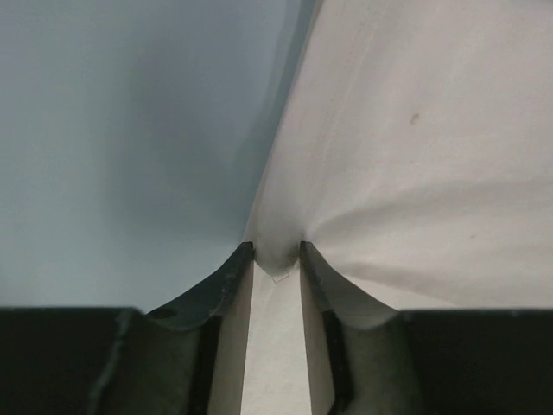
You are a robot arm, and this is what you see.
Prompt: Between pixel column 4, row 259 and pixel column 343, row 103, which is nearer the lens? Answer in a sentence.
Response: Pixel column 343, row 103 is in front.

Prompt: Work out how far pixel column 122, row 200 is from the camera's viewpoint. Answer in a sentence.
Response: It's about 14.2 centimetres away.

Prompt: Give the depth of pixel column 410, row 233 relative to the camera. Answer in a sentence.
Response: The depth is 15.5 centimetres.

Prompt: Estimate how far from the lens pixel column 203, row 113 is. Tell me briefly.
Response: Looks like 12.8 centimetres.

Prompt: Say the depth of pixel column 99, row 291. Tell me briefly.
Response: Depth: 16.1 centimetres.

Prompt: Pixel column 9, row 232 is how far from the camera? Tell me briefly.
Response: Looks like 14.6 centimetres.

